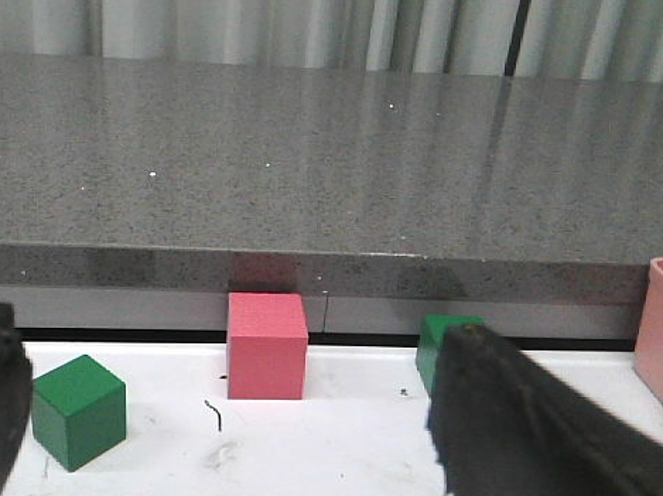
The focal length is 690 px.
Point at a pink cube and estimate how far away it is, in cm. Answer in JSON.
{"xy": [267, 327], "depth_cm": 52.9}
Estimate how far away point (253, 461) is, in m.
0.487
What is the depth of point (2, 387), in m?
0.095
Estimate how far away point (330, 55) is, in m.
1.162
